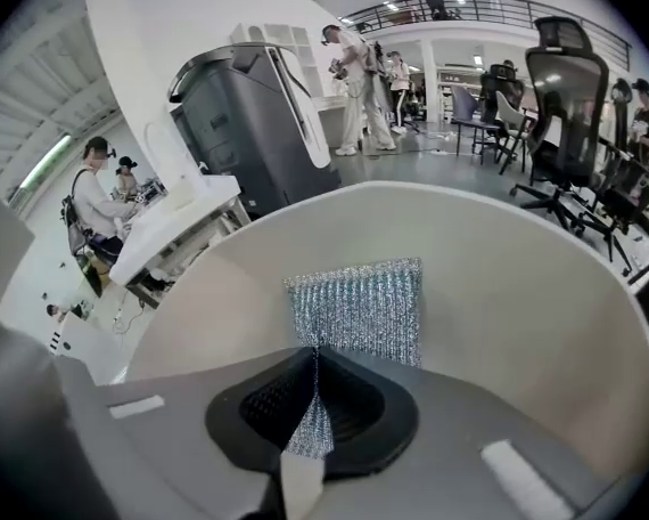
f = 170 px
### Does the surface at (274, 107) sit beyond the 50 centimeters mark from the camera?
Yes

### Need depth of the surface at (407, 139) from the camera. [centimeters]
235 centimeters

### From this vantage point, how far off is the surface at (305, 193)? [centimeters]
102 centimeters

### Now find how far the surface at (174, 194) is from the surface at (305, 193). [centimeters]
77 centimeters

